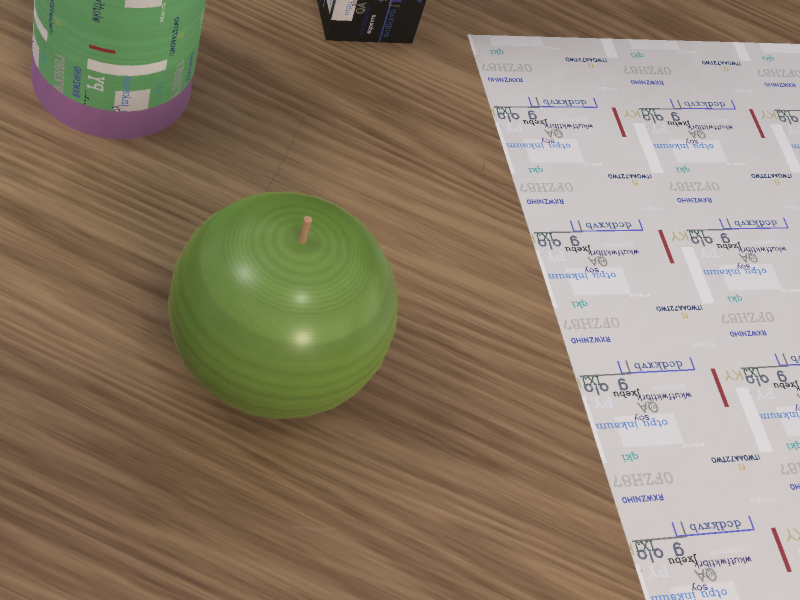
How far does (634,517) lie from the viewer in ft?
1.598

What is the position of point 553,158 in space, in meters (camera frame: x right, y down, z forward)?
(0.062, -0.057, 0.580)

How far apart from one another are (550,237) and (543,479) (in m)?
0.108

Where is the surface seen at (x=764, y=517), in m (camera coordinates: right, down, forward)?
(0.127, 0.076, 0.500)

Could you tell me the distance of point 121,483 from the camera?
0.451 meters

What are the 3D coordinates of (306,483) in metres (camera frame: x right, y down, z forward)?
(-0.030, 0.060, 0.466)

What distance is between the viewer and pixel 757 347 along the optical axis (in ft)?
1.789

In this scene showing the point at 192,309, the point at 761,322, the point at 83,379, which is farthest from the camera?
the point at 761,322

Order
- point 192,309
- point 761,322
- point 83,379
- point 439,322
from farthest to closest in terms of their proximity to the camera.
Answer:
point 761,322 → point 439,322 → point 83,379 → point 192,309

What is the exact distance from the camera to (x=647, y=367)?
52.7 cm

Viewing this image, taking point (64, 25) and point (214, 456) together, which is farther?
point (64, 25)

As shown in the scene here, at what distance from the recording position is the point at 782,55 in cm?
65.3

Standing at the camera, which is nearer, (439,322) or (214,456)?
(214,456)

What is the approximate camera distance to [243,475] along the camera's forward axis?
0.462 metres

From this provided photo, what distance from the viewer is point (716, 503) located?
0.498 metres

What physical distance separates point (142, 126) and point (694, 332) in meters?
0.221

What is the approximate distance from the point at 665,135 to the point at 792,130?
63mm

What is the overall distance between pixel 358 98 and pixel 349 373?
168mm

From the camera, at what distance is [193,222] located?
51.9cm

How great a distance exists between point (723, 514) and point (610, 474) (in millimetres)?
42

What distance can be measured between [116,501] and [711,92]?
0.326 m

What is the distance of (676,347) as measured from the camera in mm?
536

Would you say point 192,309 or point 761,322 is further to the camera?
point 761,322
